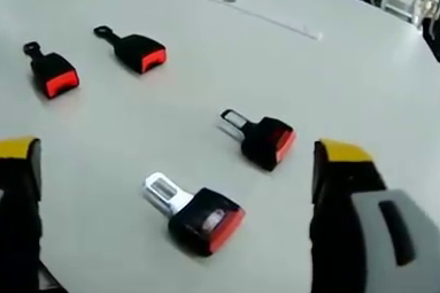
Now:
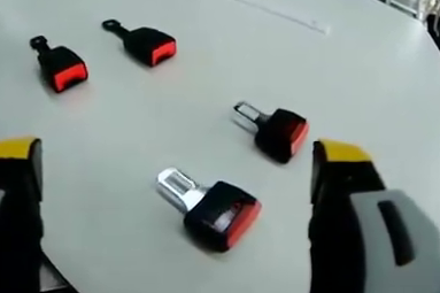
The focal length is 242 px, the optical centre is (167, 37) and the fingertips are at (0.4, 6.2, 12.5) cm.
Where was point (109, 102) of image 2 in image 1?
[99, 109]
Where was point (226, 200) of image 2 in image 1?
[210, 206]
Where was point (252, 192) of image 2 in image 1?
[235, 199]
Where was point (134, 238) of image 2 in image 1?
[122, 241]
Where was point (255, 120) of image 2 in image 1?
[242, 127]
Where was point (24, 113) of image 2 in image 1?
[17, 118]
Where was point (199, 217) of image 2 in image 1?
[183, 222]
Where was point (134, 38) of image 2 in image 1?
[125, 45]
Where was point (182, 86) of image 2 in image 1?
[171, 93]
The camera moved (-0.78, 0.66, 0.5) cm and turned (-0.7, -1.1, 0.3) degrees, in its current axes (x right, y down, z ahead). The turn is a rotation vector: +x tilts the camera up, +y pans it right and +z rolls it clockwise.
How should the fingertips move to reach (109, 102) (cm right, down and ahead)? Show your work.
Match in image 1: (99, 109)
Lens distortion: small
With the camera's turn undone = (99, 109) rotated by (0.7, 1.1, -0.3) degrees = (105, 106)
Parallax in x = 105 - 109 = -4 px, too small to triangulate
Estimated depth ≈ 27.2 cm
Right of the camera ≈ -6.8 cm
Down from the camera ≈ 7.7 cm
Offset = (right, down, depth) - fingertips = (-6.8, 7.7, 27.2) - (0.4, 6.2, 12.5) = (-7.2, 1.5, 14.7) cm
Between the fingers? no
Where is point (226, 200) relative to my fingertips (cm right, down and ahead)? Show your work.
Match in image 1: (210, 206)
Lens distortion: too large to triangulate
Estimated depth ≈ 14.4 cm
Right of the camera ≈ 4.3 cm
Down from the camera ≈ 12.0 cm
Offset = (right, down, depth) - fingertips = (4.3, 12.0, 14.4) - (0.4, 6.2, 12.5) = (3.9, 5.8, 1.9) cm
Between the fingers? no
